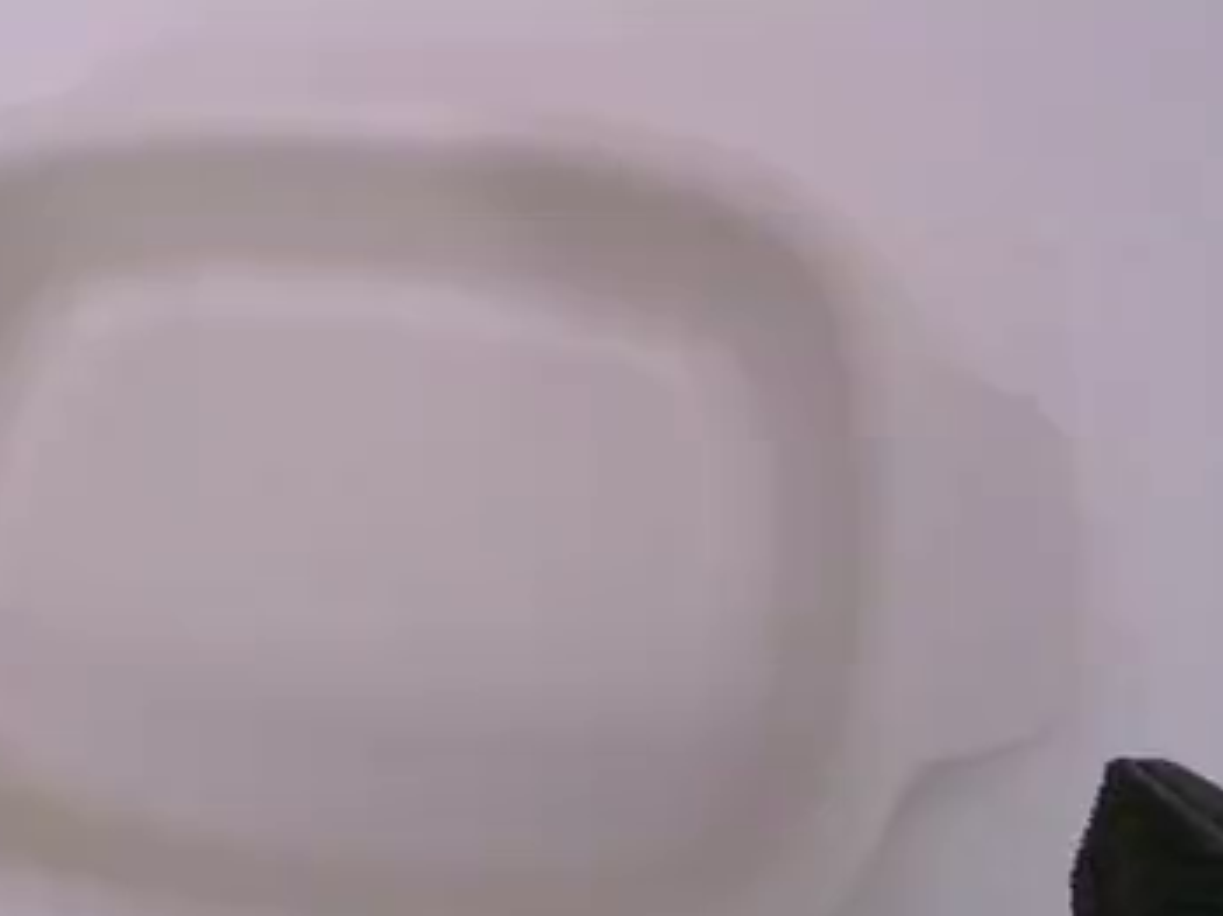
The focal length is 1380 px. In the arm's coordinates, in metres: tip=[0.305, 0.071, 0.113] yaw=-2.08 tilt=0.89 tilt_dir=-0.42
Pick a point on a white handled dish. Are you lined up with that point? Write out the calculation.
White handled dish: at (354, 540)
Where the gripper would land if lowered vertically: (534, 912)
Offset right in the picture ≈ -0.033 m
Offset up in the picture ≈ 0.067 m
Picture right, in the arm's axes = (cos(yaw), sin(yaw)) = (cos(-2.08), sin(-2.08)) = (-0.487, -0.873)
Picture up, in the arm's axes = (-sin(yaw), cos(yaw)) = (0.873, -0.487)
Move = offset right × picture right + offset up × picture up = -0.033 × (-0.487, -0.873) + 0.067 × (0.873, -0.487) = (0.075, -0.004) m
Target = tip + move = (0.305, 0.071) + (0.075, -0.004) = (0.380, 0.067) m
Length of the move = √(0.075² + (-0.004)²) = 0.075 m
Lined up (within 0.02 m)? 0.075 ≥ 0.02, so no
